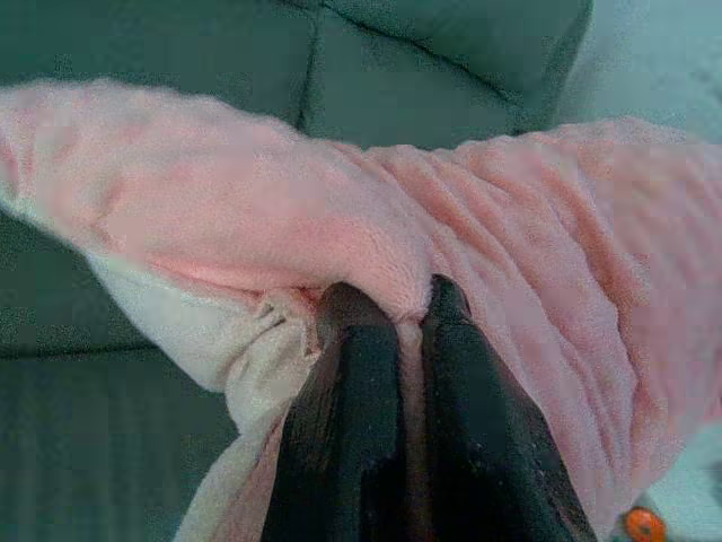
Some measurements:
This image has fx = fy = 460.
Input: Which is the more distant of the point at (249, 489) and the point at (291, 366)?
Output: point at (291, 366)
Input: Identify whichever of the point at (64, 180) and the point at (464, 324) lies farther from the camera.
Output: point at (64, 180)
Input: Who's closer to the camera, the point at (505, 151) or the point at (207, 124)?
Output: point at (207, 124)
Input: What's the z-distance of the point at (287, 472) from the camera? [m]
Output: 0.062
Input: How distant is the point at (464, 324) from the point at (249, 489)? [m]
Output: 0.044
